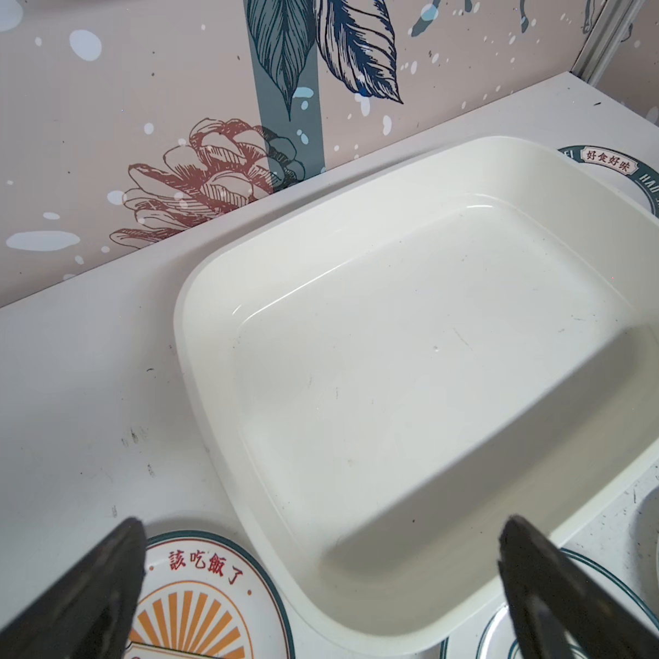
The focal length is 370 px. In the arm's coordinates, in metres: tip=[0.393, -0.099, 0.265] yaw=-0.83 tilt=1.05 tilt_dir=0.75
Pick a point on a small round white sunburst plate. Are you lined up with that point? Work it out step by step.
Small round white sunburst plate: pixel (208, 607)
Where the gripper would land, going straight down: (321, 569)
Gap right in the picture ≈ -0.087 m
Gap up in the picture ≈ -0.024 m
Picture right, in the arm's axes = (cos(yaw), sin(yaw)) = (cos(-0.83), sin(-0.83)) = (0.675, -0.738)
Picture up, in the arm's axes = (-sin(yaw), cos(yaw)) = (0.738, 0.675)
Move = gap right × picture right + gap up × picture up = -0.087 × (0.675, -0.738) + (-0.024) × (0.738, 0.675) = (-0.076, 0.048) m
Target = tip + move = (0.393, -0.099) + (-0.076, 0.048) = (0.317, -0.051) m
Distance to move = √((-0.076)² + 0.048²) = 0.090 m
Lined up (within 0.02 m)? 0.090 ≥ 0.02, so no
